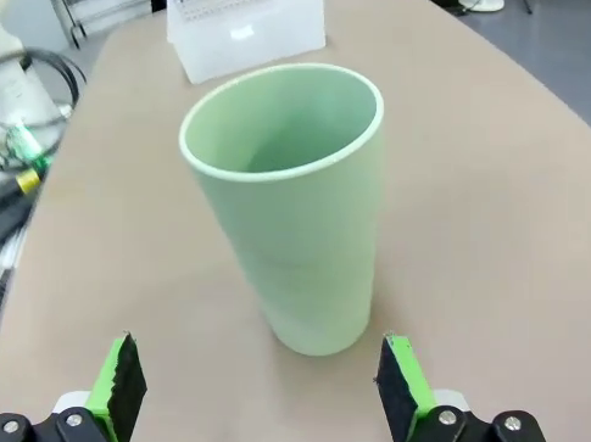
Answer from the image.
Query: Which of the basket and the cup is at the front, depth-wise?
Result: The cup.
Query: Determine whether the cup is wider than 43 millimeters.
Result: Yes.
